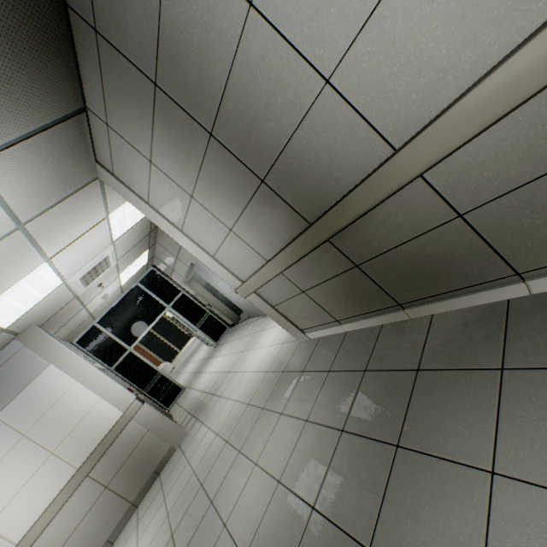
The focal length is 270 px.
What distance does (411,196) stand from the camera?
1530 millimetres

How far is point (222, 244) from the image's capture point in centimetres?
302

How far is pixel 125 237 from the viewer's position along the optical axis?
17.5ft

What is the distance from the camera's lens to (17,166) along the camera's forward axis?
2.31m

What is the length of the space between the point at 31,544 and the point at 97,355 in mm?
4338

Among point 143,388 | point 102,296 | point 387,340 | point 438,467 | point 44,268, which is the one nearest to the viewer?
point 438,467

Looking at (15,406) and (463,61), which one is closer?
(463,61)

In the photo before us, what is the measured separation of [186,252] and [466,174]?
631cm

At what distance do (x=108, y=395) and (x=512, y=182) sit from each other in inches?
232

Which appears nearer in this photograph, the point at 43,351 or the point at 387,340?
the point at 387,340

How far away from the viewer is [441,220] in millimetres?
1541

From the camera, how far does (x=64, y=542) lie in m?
4.03

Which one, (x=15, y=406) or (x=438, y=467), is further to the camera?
(x=15, y=406)

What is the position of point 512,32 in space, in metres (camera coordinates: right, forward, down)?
(0.82, 0.94, -0.83)

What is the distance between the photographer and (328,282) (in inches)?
98.9

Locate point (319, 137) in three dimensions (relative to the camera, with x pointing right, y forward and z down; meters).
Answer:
(0.26, 1.56, -0.78)

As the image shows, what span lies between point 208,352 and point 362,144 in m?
9.17

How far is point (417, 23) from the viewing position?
1.04m

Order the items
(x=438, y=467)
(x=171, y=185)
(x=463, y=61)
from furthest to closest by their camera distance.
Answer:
(x=171, y=185), (x=438, y=467), (x=463, y=61)

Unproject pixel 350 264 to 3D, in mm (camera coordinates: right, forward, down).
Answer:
(618, 2186, -72)

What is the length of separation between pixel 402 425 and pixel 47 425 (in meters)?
5.34

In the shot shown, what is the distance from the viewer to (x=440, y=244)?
165 centimetres

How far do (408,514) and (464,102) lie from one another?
6.06ft
